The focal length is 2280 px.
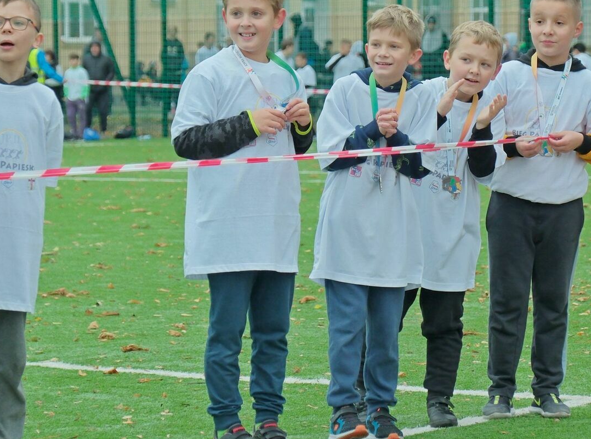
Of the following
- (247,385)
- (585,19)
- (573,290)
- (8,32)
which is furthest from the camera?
(585,19)

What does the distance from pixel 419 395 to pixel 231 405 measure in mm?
2283

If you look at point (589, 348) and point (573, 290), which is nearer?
point (589, 348)

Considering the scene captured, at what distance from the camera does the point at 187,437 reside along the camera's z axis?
978 centimetres

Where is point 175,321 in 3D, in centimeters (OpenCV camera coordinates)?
(-80, 68, 1508)

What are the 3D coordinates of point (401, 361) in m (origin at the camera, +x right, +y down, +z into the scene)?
(0.59, 0.79, 12.69)

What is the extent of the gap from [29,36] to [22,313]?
1.05 meters

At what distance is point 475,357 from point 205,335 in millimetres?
2036

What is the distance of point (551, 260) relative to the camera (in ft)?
34.2

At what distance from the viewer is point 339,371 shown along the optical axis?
31.3 ft

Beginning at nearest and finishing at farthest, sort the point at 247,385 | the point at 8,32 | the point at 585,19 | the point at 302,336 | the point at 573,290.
the point at 8,32, the point at 247,385, the point at 302,336, the point at 573,290, the point at 585,19

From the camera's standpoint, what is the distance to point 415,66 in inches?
1766

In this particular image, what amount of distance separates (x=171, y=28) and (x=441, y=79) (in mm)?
40874

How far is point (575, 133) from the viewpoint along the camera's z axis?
394 inches

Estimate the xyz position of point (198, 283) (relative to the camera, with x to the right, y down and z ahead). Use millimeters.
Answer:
(-760, 501, 17792)

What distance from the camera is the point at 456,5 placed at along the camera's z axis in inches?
2261

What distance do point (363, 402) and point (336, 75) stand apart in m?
37.6

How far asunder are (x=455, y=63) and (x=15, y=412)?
2.66 meters

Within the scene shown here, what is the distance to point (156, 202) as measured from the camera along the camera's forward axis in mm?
28026

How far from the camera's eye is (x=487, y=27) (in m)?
10.2

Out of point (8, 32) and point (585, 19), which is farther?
point (585, 19)

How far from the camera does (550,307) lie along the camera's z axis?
34.6 feet

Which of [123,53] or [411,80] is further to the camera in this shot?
[123,53]
